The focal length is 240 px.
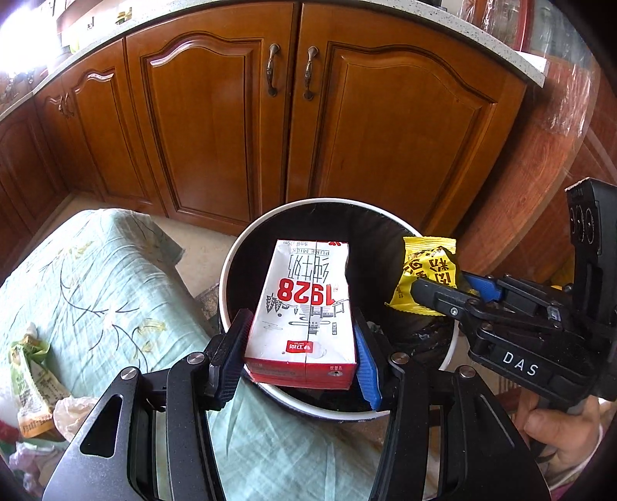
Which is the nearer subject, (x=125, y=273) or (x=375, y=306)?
(x=125, y=273)

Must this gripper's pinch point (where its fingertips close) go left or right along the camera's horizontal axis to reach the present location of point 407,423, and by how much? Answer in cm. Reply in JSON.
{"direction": "right", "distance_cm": 2.8}

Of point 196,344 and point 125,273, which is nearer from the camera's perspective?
point 196,344

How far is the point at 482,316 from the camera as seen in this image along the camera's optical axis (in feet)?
0.302

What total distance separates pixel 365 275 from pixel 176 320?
0.724 feet

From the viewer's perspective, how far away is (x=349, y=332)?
98 millimetres

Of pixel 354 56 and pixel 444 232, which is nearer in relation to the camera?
pixel 354 56

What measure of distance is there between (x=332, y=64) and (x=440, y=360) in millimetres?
461

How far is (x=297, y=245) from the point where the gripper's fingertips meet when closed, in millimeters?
42

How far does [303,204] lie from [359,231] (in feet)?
0.239

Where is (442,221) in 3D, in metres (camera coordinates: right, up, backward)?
(0.362, 0.078, -0.507)

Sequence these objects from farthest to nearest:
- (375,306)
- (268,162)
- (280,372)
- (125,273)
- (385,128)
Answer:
(268,162) > (385,128) > (375,306) > (125,273) > (280,372)

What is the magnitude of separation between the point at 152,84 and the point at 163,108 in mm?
80

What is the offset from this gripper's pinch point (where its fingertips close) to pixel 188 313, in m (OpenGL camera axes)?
(-0.092, -0.017, -0.054)

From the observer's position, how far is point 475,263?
1.614 feet

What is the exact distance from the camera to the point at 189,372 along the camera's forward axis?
0.211 ft

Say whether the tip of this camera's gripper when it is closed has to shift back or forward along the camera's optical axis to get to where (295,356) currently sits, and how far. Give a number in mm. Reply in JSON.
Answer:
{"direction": "back", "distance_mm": 42}

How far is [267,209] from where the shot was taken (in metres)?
0.639

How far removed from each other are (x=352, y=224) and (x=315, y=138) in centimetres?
28.8

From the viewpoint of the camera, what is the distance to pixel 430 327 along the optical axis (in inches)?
7.35

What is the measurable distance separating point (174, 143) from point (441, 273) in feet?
2.168

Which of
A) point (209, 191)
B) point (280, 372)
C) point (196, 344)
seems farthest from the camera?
point (209, 191)

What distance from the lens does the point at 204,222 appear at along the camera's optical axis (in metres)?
0.766

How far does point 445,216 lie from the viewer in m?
0.492

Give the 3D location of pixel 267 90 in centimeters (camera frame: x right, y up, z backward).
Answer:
(-5.7, 31.8, -38.4)

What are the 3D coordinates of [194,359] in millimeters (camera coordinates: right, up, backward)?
(-35, -37, -71)

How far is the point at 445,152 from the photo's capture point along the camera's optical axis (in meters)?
0.384
